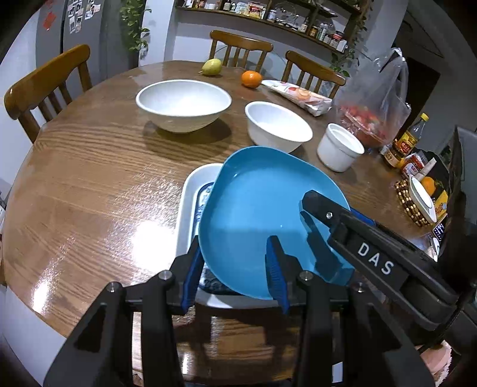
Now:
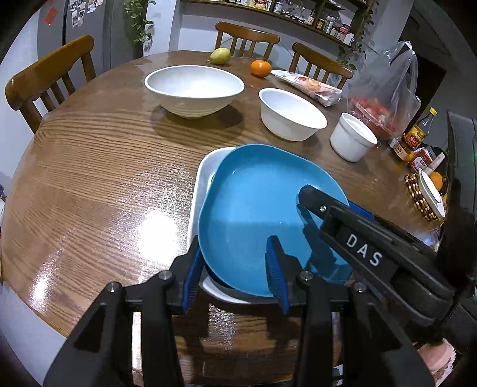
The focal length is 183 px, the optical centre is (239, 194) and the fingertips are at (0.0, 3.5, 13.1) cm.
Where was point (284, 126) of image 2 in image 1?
[269, 141]
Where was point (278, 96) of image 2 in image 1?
[265, 110]
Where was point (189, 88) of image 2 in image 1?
[177, 105]
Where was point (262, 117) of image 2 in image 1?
[249, 131]
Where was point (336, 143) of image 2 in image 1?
[322, 154]
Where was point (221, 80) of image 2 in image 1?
[209, 95]
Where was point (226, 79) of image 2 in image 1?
[213, 94]
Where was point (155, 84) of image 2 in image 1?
[146, 101]
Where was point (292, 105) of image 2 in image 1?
[277, 119]
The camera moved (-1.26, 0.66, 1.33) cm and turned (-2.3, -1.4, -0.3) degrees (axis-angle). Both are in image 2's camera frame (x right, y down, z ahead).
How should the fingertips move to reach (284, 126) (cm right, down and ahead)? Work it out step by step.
In image 1: (269, 141)
Lens distortion: too large to triangulate
Depth ≈ 23.4 cm
Right of the camera ≈ 6.2 cm
Down from the camera ≈ -9.4 cm
Offset = (right, down, depth) - fingertips = (6.2, -9.4, 23.4) - (0.0, 3.5, 13.1) = (6.2, -12.9, 10.3) cm
Is that point where the fingertips would close? no
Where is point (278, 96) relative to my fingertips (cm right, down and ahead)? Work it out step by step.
In image 1: (265, 110)
Lens distortion: too large to triangulate
Depth ≈ 28.1 cm
Right of the camera ≈ 6.9 cm
Down from the camera ≈ -17.2 cm
Offset = (right, down, depth) - fingertips = (6.9, -17.2, 28.1) - (0.0, 3.5, 13.1) = (6.9, -20.7, 15.0) cm
Is that point where the fingertips would close? no
